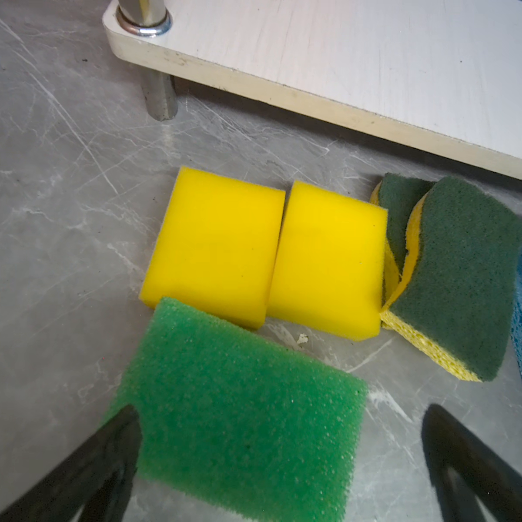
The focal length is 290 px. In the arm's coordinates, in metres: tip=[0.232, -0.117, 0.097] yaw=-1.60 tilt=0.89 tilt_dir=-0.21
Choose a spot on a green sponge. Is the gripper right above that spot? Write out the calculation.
Green sponge: pixel (251, 416)
Going straight down, the gripper lands at: (258, 414)
Error right in the picture ≈ -0.003 m
Error up in the picture ≈ -0.001 m
Picture right, in the arm's axes = (cos(yaw), sin(yaw)) = (cos(-1.60), sin(-1.60)) = (-0.029, -1.000)
Picture up, in the arm's axes = (-sin(yaw), cos(yaw)) = (1.000, -0.029)
Move = error right × picture right + error up × picture up = -0.003 × (-0.029, -1.000) + (-0.001) × (1.000, -0.029) = (-0.001, 0.003) m
Target = tip + move = (0.232, -0.117) + (-0.001, 0.003) = (0.231, -0.114) m
Distance to move = √((-0.001)² + 0.003²) = 0.003 m
Lined up (within 0.02 m)? 0.003 < 0.02, so yes
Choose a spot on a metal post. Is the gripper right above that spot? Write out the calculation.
Metal post: pixel (155, 20)
Going straight down, the gripper lands at: (258, 414)
Error right in the picture ≈ -0.070 m
Error up in the picture ≈ 0.195 m
Picture right, in the arm's axes = (cos(yaw), sin(yaw)) = (cos(-1.60), sin(-1.60)) = (-0.029, -1.000)
Picture up, in the arm's axes = (-sin(yaw), cos(yaw)) = (1.000, -0.029)
Move = error right × picture right + error up × picture up = -0.070 × (-0.029, -1.000) + 0.195 × (1.000, -0.029) = (0.197, 0.064) m
Target = tip + move = (0.232, -0.117) + (0.197, 0.064) = (0.429, -0.053) m
Distance to move = √(0.197² + 0.064²) = 0.207 m
Lined up (within 0.02 m)? 0.207 ≥ 0.02, so no
